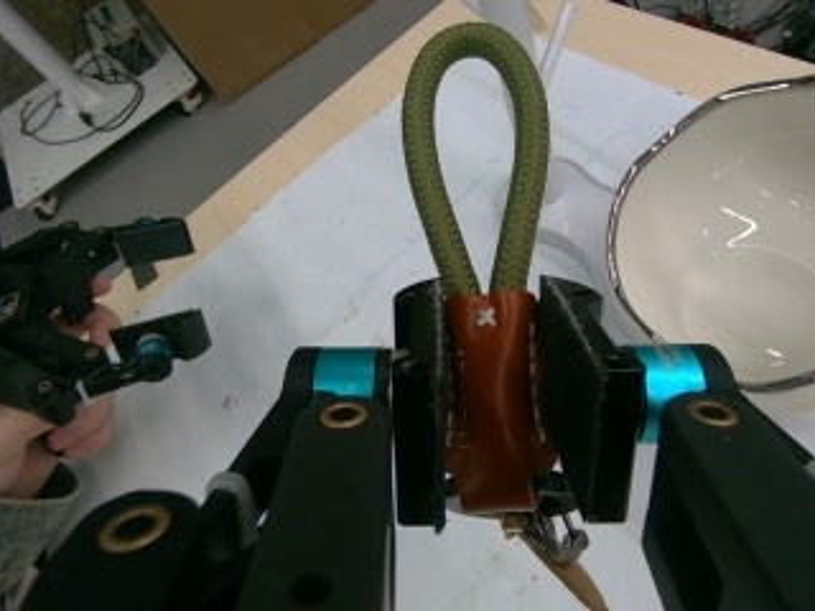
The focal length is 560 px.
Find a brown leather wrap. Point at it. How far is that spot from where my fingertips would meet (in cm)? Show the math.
Where the fingertips would meet: pixel (479, 337), depth ~ 11.2 cm
Brown leather wrap: pixel (500, 451), depth ~ 9.7 cm
Ahead = object depth - fingertip depth = 9.7 - 11.2 = -1.5 cm
Right of the fingertips ~ 0.3 cm
Down from the fingertips ~ 1.9 cm
Total distance = sqrt(ahead**2 + right**2 + down**2) = sqrt((-1.5)**2 + 0.3**2 + 1.9**2) = 2.4 cm
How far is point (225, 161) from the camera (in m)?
1.551
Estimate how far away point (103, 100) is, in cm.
175.8
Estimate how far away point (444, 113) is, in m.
0.438
